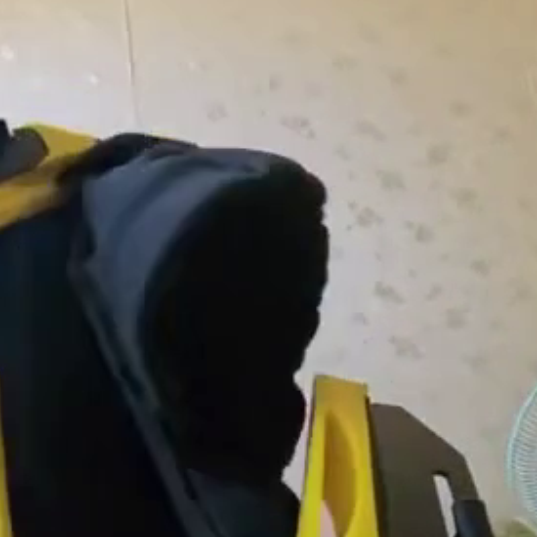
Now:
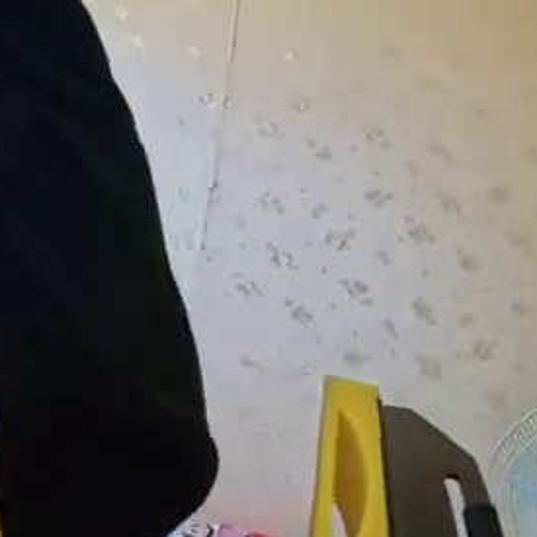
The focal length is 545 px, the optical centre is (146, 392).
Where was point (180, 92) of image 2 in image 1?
[90, 126]
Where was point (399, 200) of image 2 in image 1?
[338, 188]
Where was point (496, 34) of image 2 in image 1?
out of view
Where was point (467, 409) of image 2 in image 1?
[450, 379]
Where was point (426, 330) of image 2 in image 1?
[394, 312]
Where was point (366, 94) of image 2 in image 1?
[279, 86]
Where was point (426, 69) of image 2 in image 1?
[333, 46]
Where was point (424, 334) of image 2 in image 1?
[394, 316]
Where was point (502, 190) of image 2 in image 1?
[437, 152]
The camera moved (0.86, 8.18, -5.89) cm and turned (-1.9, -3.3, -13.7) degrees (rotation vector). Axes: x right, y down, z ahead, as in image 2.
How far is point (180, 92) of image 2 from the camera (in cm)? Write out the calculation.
Match in image 1: (90, 126)
Lens distortion: too large to triangulate
Depth by eye ≈ 157.1 cm
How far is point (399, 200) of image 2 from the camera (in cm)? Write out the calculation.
Match in image 1: (338, 188)
Lens distortion: too large to triangulate
Depth by eye ≈ 136.5 cm
